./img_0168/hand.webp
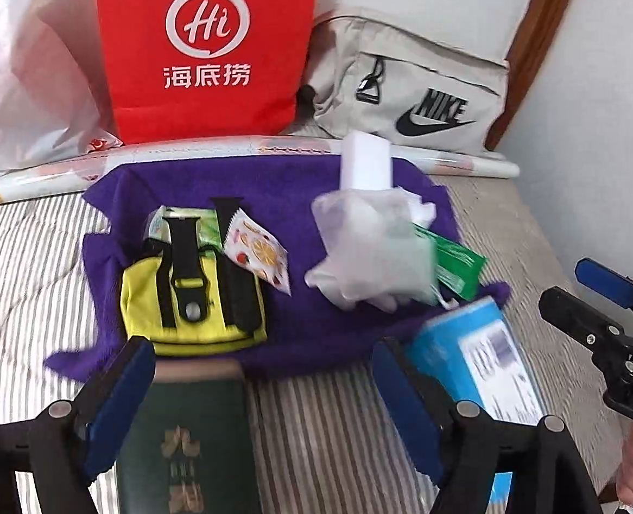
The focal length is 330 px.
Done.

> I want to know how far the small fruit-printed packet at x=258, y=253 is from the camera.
0.264m
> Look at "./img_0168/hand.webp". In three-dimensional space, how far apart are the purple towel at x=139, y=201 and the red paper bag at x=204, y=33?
0.186m
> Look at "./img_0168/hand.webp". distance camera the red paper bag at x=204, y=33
0.269m
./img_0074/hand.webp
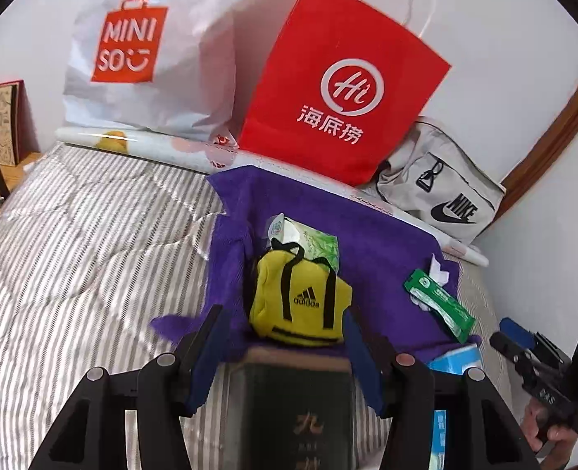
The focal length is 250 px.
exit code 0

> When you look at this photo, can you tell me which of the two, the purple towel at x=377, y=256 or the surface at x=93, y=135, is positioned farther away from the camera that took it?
the purple towel at x=377, y=256
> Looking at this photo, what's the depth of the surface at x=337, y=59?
0.257m
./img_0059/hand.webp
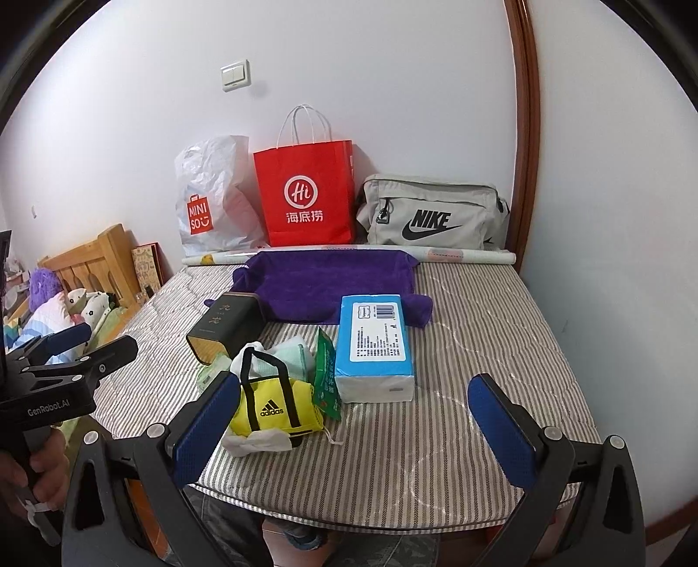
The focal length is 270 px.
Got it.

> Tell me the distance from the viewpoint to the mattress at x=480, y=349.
0.375m
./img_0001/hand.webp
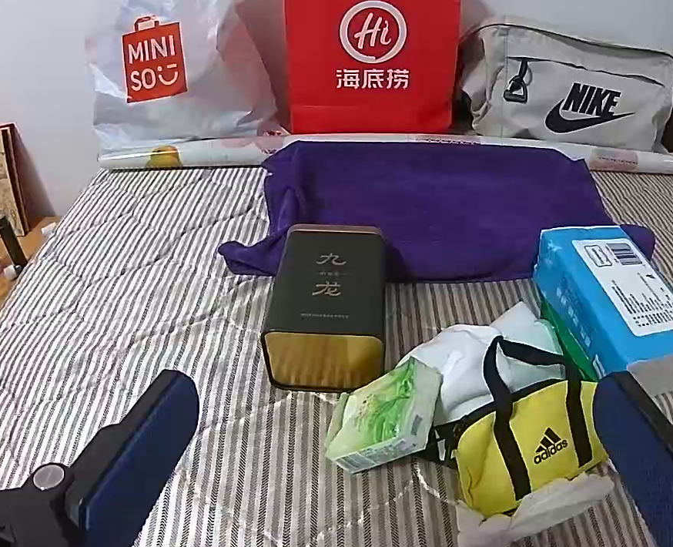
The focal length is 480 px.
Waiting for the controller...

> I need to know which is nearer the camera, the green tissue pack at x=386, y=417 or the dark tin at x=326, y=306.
the green tissue pack
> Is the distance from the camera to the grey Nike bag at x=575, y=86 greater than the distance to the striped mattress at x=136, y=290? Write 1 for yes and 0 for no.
1
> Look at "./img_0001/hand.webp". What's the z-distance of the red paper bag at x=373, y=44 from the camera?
0.552m
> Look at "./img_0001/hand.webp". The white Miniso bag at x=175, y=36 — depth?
0.488m
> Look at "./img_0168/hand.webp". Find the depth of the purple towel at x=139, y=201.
0.276m
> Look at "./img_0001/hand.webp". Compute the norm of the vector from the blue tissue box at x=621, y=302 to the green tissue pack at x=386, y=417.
0.199m
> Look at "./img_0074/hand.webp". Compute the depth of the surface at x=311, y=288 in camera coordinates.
0.221m
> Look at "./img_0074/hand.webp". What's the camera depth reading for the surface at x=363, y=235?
0.347m
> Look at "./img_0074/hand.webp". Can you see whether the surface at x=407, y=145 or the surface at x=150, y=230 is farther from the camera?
the surface at x=407, y=145
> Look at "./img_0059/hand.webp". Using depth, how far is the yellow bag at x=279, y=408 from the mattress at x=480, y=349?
0.298m
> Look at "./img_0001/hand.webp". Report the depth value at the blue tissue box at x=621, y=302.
0.304m
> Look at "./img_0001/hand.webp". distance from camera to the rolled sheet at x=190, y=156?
0.570m
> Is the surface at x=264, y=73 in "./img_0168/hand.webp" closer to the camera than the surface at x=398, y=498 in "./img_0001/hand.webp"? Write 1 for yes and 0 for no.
0
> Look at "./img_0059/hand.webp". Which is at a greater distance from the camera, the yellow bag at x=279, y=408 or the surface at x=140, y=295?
the surface at x=140, y=295
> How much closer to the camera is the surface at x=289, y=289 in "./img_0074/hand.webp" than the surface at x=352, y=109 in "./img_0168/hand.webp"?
0.180m
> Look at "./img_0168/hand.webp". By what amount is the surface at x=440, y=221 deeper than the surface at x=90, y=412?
0.287m
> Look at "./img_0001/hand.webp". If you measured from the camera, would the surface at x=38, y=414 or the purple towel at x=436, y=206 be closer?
the surface at x=38, y=414
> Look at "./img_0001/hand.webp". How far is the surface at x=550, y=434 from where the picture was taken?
0.246m
